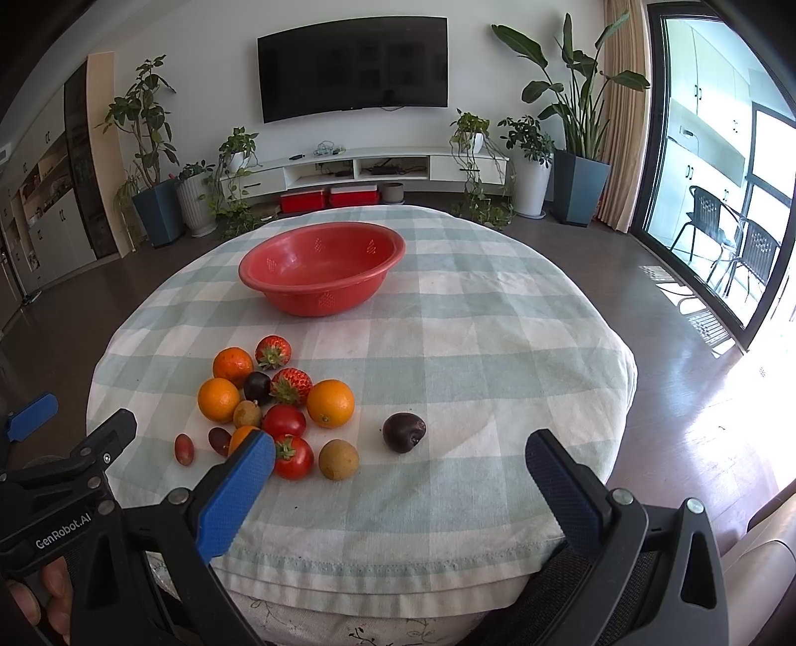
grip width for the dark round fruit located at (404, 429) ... 30 millimeters
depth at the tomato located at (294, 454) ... 178 millimeters
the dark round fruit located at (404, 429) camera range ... 205 millimeters
